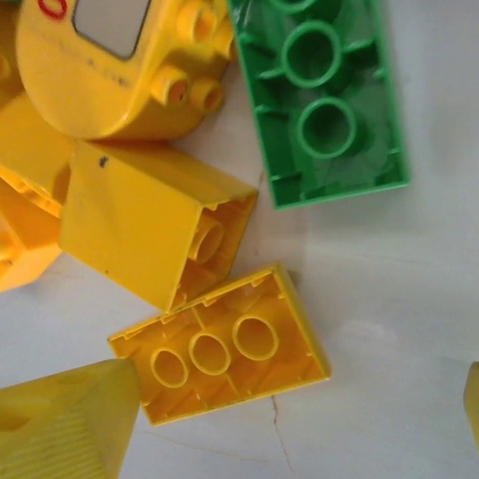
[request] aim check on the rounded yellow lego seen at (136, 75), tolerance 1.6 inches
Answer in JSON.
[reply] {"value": false}
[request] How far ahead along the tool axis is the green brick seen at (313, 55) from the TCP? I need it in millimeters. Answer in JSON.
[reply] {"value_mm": 29}
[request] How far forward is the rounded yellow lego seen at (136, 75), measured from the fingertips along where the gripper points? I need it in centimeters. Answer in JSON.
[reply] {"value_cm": 2.5}
